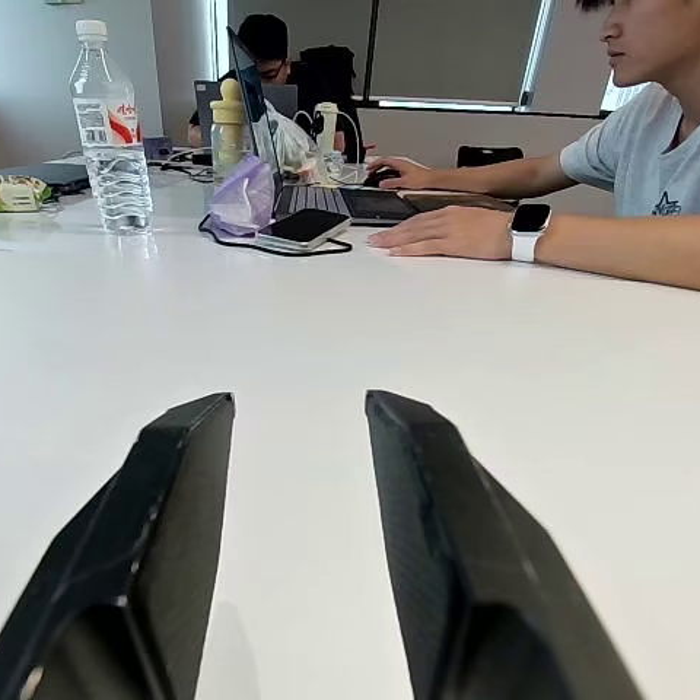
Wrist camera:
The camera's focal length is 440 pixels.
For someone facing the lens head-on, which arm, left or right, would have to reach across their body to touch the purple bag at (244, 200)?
left
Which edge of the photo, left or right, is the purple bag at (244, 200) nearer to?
left
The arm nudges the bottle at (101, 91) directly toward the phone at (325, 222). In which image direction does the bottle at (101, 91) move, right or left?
right
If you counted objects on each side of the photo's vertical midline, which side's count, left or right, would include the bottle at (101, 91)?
left
